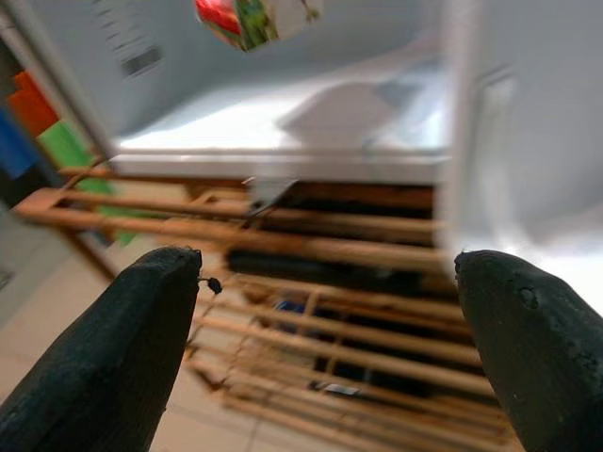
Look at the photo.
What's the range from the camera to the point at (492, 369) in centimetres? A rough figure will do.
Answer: 8
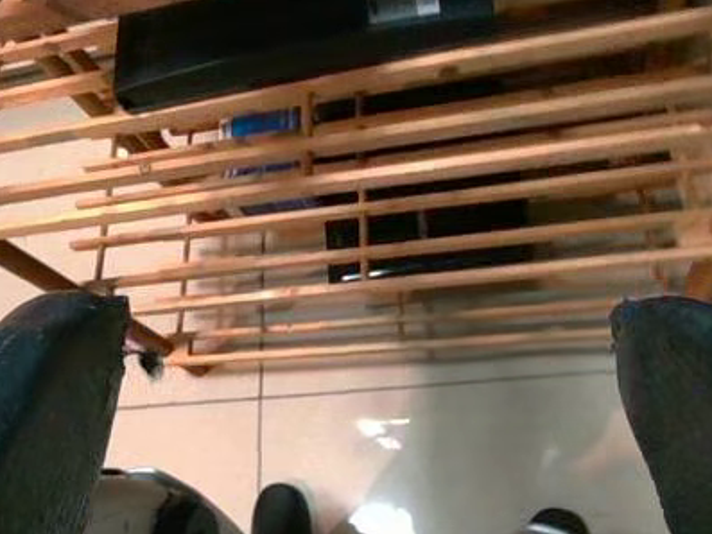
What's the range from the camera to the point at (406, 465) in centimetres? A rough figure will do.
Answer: 78
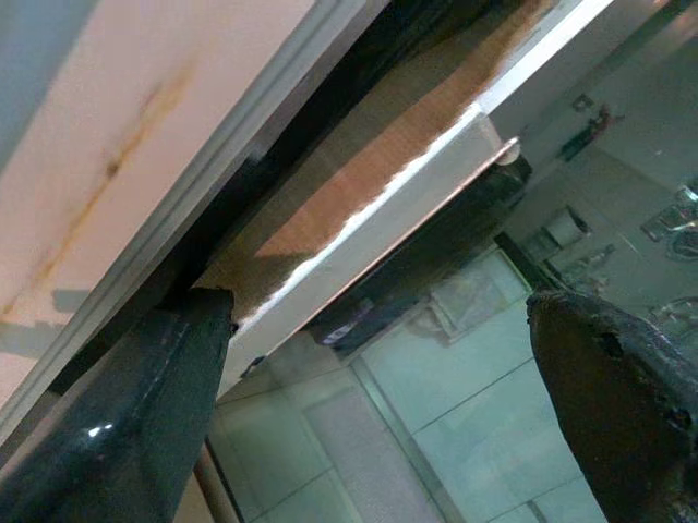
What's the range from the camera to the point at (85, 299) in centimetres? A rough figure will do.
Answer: 8
